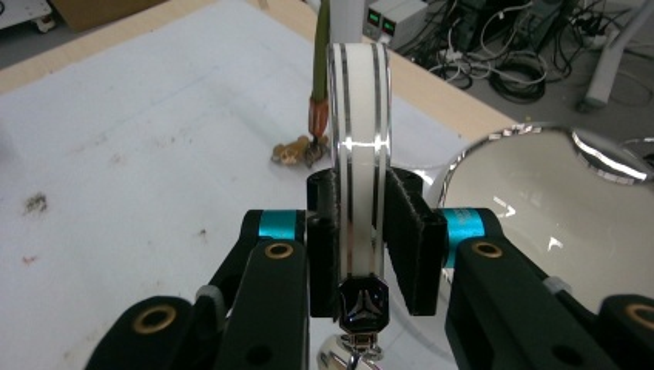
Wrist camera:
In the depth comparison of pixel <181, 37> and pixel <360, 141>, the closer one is pixel <360, 141>.
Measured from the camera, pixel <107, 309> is 24.4 centimetres away.
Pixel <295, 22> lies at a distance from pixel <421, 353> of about 44.8 centimetres.
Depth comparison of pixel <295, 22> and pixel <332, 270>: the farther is pixel <295, 22>.
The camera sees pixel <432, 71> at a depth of 131.9 centimetres.
